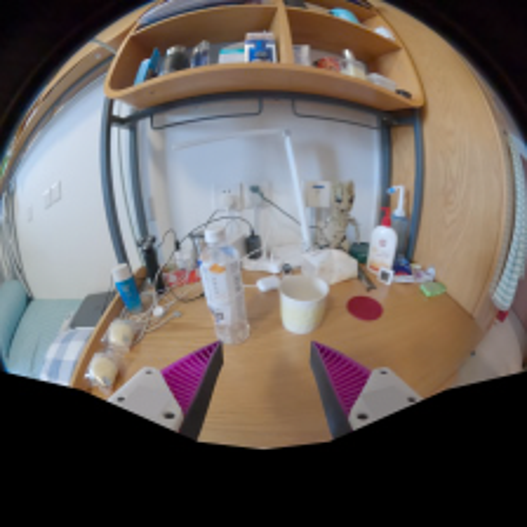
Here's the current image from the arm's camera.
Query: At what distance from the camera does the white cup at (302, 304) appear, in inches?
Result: Approx. 14.3in.
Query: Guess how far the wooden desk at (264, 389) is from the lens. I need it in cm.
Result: Approx. 29.2cm.
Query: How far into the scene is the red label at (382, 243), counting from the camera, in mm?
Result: Approx. 542mm.
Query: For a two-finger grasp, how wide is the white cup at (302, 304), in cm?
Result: Approx. 8.5cm.
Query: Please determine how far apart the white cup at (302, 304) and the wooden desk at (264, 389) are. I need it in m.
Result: Approx. 0.165m.
